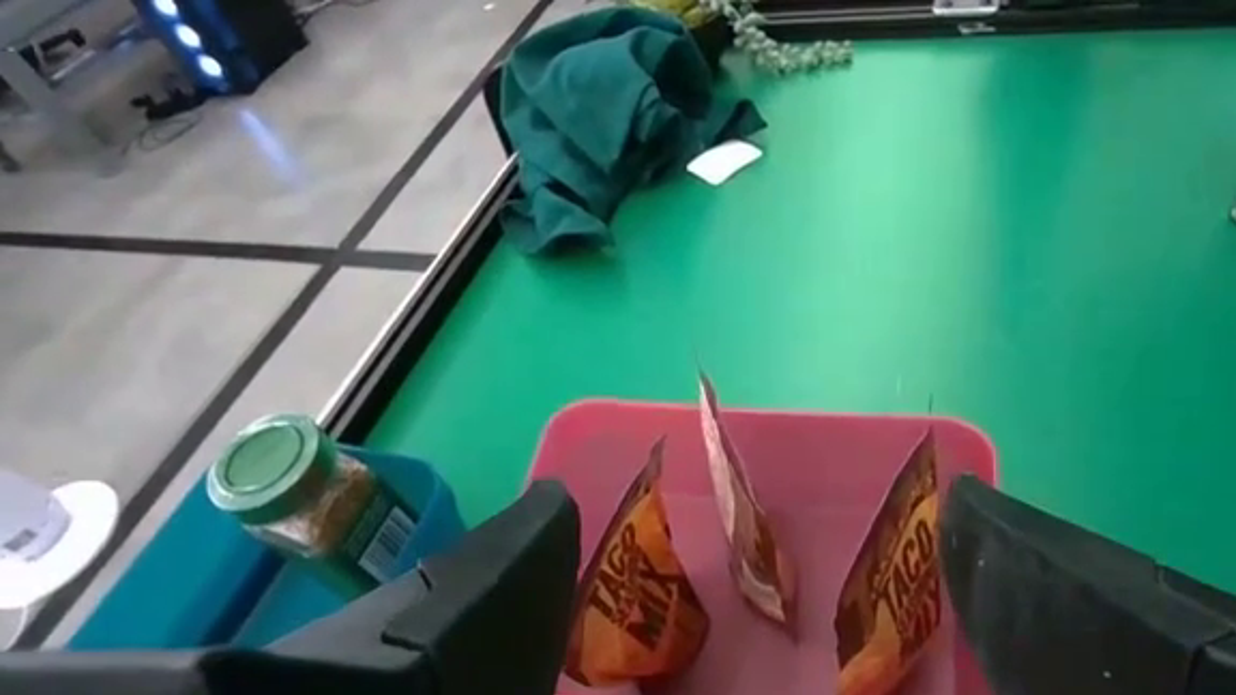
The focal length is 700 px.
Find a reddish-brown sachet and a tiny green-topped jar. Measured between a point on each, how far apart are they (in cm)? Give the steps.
Reddish-brown sachet: at (640, 623), depth: about 26.4 cm
Tiny green-topped jar: at (303, 494), depth: about 26.9 cm
Gap in the image plane: about 14.0 cm
Depth gap = 26.9 - 26.4 = 0.5 cm
Total distance = sqrt(gap in the image plane^2 + depth gap^2) = sqrt(14.0^2 + 0.5^2) = 14.0 cm
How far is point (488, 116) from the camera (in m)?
2.495
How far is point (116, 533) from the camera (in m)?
1.547
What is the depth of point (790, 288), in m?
0.439
